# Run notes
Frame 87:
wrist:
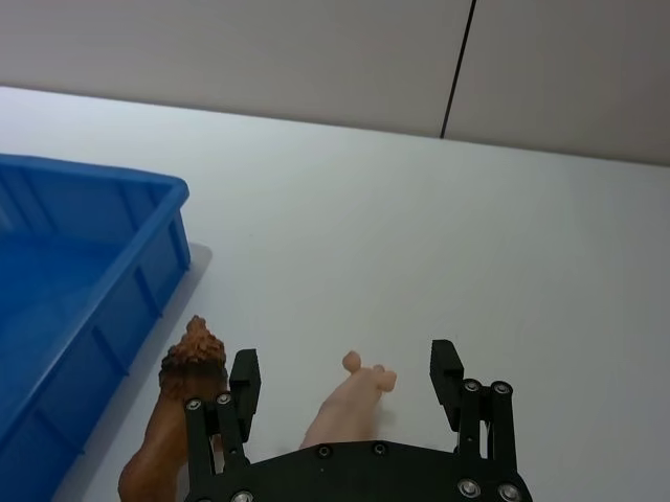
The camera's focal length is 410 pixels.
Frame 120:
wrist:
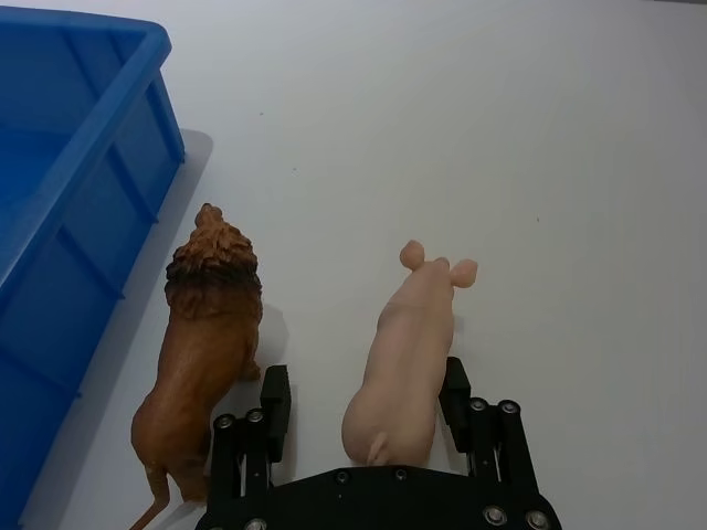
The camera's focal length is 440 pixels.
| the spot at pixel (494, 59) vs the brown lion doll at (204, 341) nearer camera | brown lion doll at (204, 341) |
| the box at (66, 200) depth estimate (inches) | 6 |
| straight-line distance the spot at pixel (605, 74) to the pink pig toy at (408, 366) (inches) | 12 |
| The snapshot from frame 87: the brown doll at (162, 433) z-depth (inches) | 7 |
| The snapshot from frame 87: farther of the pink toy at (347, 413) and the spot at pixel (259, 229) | spot at pixel (259, 229) |
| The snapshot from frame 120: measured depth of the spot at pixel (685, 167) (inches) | 11 |
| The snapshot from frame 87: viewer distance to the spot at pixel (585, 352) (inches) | 11 |
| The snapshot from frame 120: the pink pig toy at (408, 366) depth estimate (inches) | 6 |
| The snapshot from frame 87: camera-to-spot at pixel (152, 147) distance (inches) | 18 |
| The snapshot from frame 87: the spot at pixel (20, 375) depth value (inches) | 10 |
